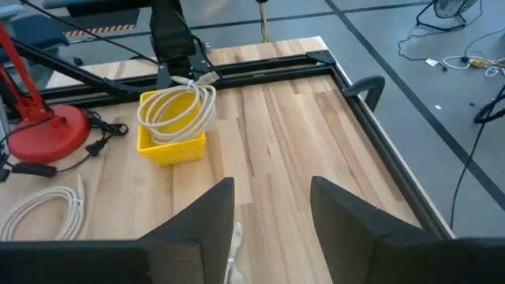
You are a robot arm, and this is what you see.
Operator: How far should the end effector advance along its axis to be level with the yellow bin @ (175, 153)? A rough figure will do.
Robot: Approx. 32 centimetres.
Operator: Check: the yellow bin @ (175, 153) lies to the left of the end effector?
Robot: Yes.
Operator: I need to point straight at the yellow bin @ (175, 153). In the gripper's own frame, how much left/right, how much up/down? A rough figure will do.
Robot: Left 14 centimetres / down 12 centimetres.
